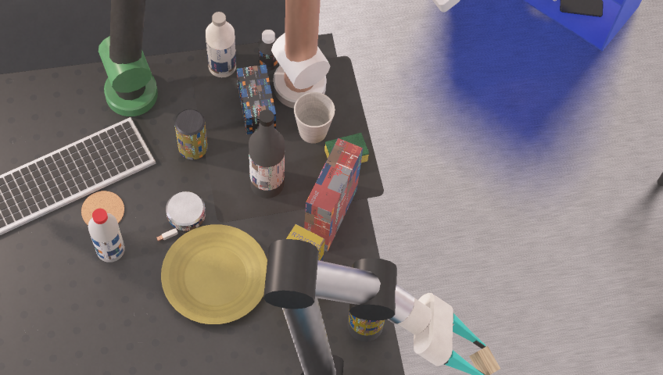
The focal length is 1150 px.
[request] Edge to edge, how wide is the can at (191, 133)? Answer in a sentence.
[reply] It measures about 0.06 metres.
